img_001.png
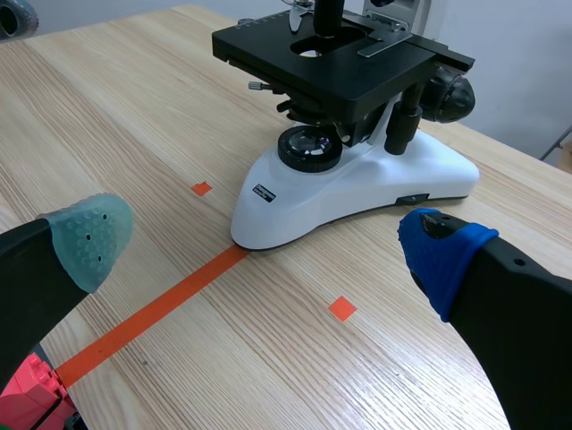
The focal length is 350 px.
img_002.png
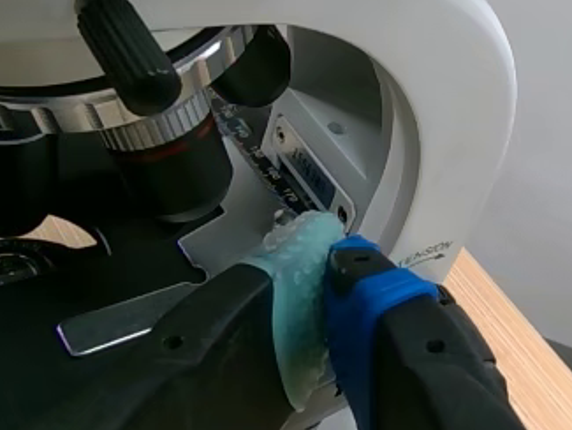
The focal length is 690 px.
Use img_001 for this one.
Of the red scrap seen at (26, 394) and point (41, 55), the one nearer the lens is the red scrap seen at (26, 394).
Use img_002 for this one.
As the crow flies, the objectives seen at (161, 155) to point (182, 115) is 1.2 cm.
